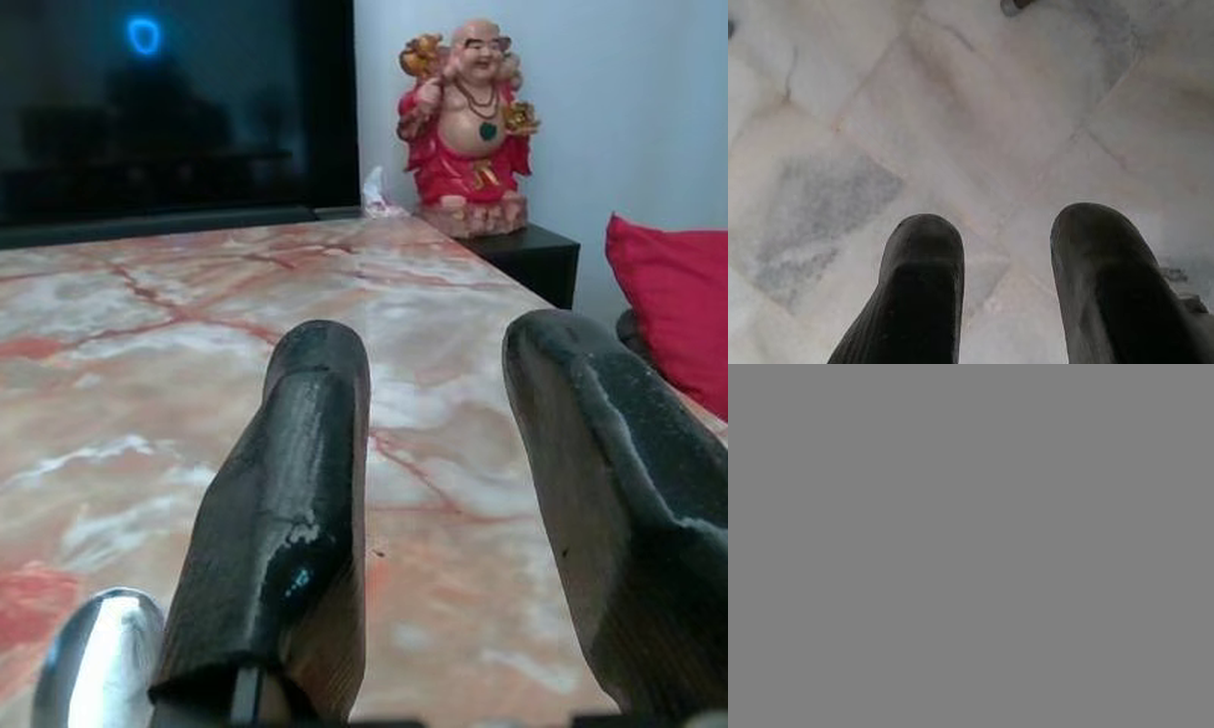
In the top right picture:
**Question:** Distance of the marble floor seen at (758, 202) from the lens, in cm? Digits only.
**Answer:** 73.9

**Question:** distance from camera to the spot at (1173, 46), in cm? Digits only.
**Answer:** 65.6

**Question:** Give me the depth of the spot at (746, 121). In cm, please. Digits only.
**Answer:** 75.7

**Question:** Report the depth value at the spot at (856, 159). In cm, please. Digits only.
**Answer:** 71.5

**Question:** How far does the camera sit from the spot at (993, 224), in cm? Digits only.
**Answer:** 67.1

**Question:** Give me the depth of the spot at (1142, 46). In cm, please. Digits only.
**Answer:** 66.3

